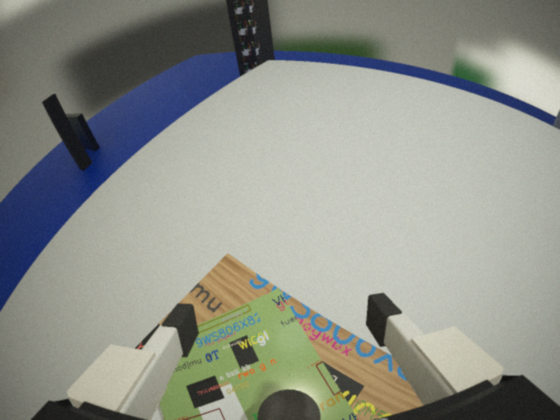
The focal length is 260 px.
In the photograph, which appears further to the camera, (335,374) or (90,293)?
(90,293)

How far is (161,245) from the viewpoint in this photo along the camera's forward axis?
27.1 centimetres

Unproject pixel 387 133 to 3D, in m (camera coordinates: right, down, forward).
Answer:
(0.171, -0.122, 0.375)

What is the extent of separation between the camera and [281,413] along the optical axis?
114mm

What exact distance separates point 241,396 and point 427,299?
17.7 cm

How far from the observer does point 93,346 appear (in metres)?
0.19

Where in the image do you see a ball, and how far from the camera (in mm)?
[289,406], 117 mm

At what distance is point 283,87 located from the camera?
21.11 inches

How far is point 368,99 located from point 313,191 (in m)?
0.29

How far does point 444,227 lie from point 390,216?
66mm

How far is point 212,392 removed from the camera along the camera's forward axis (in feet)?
0.51

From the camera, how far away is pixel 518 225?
22.9cm

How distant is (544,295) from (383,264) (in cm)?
20.8

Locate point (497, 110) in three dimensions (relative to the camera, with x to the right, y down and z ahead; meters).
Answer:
(0.525, -0.240, 0.433)

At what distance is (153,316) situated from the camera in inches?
8.39

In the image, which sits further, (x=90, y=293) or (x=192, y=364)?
(x=90, y=293)

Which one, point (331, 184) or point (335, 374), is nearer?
point (335, 374)

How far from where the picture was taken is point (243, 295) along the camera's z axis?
223 mm
